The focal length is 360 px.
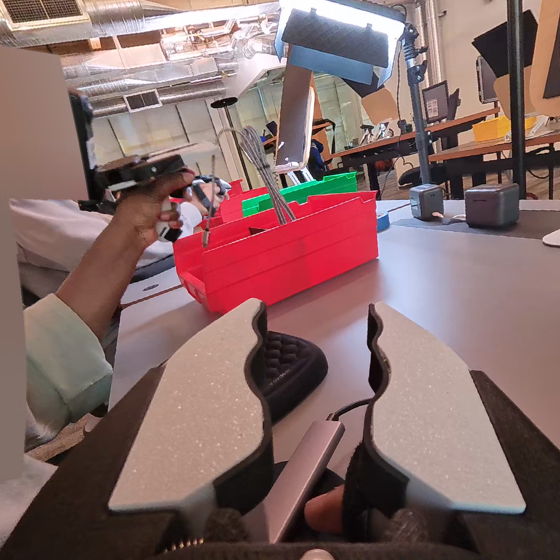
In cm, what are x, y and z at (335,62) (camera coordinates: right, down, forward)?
(16.0, -57.4, 104.2)

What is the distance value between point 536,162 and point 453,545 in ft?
6.98

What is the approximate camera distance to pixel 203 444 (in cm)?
7.1

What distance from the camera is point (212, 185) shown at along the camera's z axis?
543mm

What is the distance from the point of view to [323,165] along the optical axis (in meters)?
4.17

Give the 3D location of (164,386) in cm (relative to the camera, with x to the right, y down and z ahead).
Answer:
(-2.8, 2.7, 8.7)

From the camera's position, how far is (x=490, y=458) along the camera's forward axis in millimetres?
62

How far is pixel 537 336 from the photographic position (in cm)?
26.8

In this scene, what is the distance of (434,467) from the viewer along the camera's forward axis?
62 millimetres

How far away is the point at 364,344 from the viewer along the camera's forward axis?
338 millimetres

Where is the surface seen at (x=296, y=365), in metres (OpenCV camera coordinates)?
(0.015, 0.076, 0.304)

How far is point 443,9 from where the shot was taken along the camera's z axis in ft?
17.14

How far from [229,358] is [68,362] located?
0.39 m

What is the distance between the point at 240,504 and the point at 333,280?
1.615 feet

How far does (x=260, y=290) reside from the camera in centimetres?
50.0
